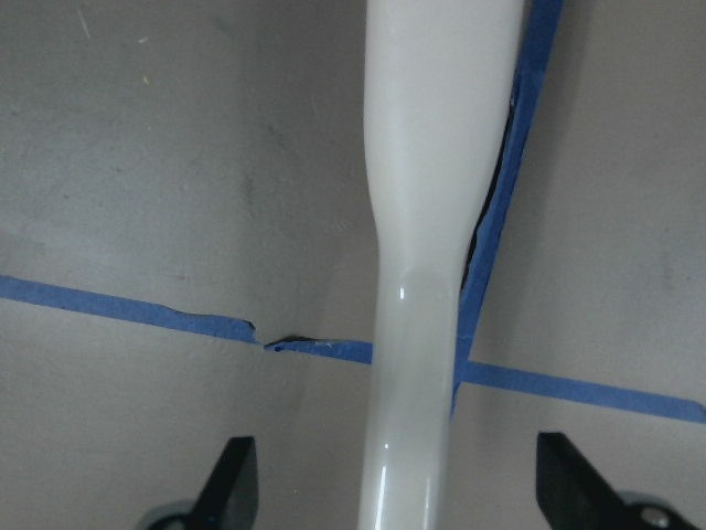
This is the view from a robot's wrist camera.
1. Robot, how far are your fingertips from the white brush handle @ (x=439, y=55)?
Approx. 11.6 cm
